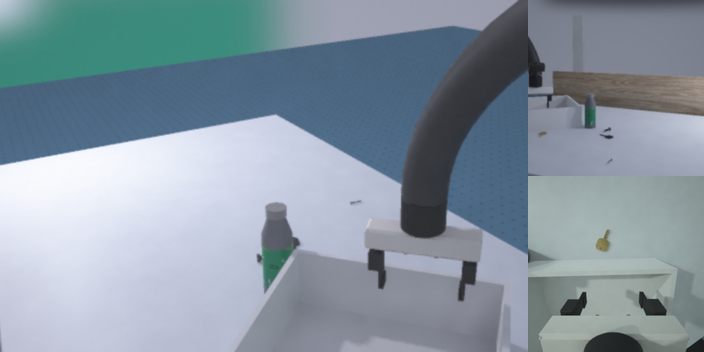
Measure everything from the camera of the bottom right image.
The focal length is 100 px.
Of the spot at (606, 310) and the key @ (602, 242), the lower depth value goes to the key @ (602, 242).
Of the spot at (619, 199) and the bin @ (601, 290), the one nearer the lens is the spot at (619, 199).
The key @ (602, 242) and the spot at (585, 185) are 11.6 cm apart.
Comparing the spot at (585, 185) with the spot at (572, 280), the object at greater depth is the spot at (572, 280).
